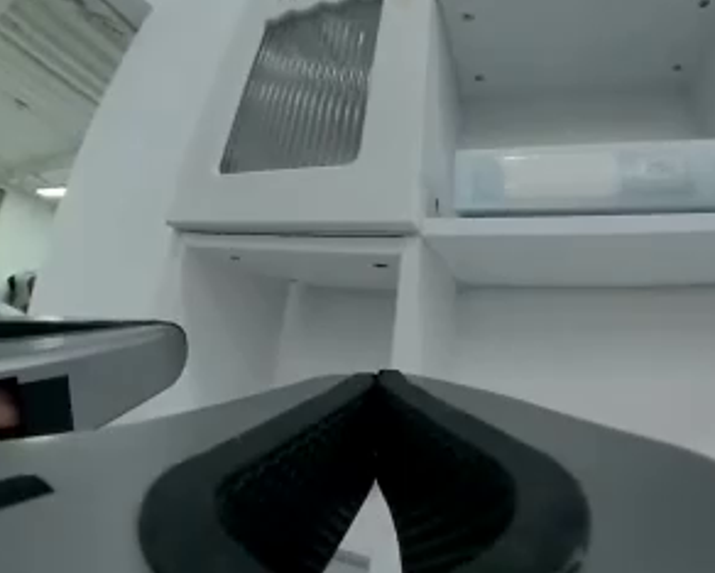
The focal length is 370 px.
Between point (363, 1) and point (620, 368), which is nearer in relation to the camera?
point (363, 1)

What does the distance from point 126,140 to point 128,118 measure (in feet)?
0.330

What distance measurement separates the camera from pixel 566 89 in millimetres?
475

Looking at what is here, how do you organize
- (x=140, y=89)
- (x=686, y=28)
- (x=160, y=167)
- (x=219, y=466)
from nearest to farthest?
(x=219, y=466) < (x=686, y=28) < (x=160, y=167) < (x=140, y=89)

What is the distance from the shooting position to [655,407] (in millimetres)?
390

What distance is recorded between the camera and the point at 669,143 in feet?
0.724

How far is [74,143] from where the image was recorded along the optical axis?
3.147 meters

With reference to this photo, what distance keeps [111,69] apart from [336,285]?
2.624 metres

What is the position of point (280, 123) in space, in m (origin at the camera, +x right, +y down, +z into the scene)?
(-0.087, -0.175, 0.375)

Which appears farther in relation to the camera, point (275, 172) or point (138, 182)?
point (138, 182)

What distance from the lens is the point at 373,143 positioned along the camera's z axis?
0.314 meters

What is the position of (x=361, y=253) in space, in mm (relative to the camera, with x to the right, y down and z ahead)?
(3, -28, 318)

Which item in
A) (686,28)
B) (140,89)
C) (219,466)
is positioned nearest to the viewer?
(219,466)

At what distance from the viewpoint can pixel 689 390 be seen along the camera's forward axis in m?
0.375

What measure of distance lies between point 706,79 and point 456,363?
1.744 ft

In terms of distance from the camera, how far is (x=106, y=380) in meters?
0.120

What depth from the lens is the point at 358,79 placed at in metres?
0.343

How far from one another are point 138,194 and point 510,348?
35.93 inches

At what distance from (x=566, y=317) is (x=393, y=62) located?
1.246ft

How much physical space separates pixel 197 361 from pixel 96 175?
3.065ft

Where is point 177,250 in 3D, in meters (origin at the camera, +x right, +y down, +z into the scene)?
(-0.207, -0.034, 0.408)

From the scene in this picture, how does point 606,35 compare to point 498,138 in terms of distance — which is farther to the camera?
point 498,138

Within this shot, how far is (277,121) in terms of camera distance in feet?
1.240
